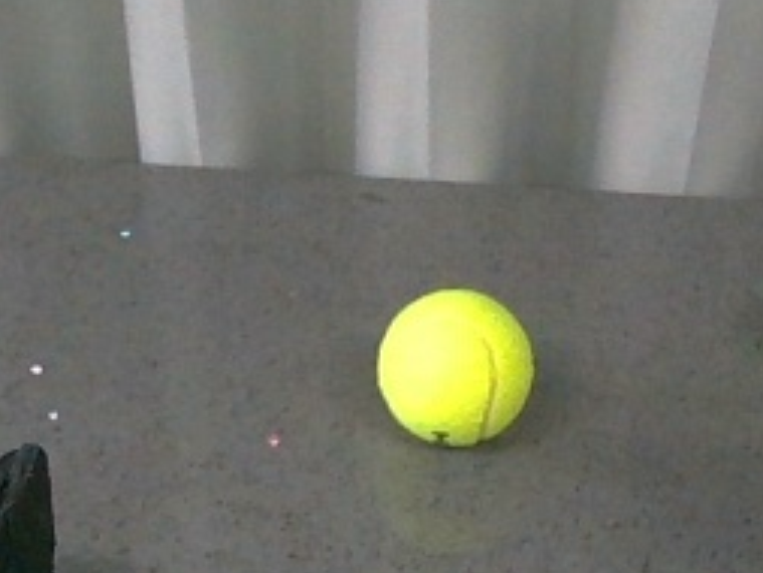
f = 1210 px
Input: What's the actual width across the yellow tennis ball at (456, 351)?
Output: 6.7 cm
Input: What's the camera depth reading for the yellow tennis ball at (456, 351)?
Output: 50.9 cm
